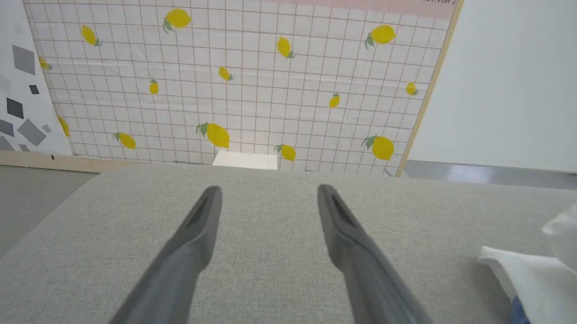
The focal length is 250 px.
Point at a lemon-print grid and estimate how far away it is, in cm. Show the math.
Position in the image: (99, 81)
Edges: (46, 72), (424, 94)
Span in pixels = √((424 - 46)² + (94 - 72)²) = 379 px
Actual span ≈ 123.1 cm
Depth = focal length × actual span / span in pixels = 250 × 123.1 / 379 = 81.2 cm
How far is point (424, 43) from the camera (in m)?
0.716
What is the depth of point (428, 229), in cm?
28.7
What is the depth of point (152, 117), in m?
0.876
